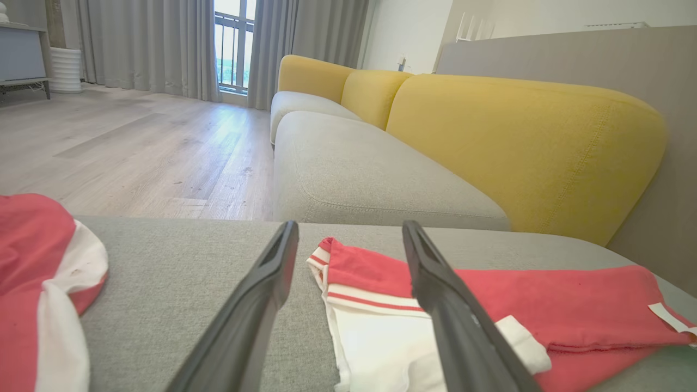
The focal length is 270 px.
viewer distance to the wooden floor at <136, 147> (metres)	1.40
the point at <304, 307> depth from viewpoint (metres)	0.21
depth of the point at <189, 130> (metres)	1.88
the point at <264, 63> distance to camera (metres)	3.06
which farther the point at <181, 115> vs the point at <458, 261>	point at <181, 115>
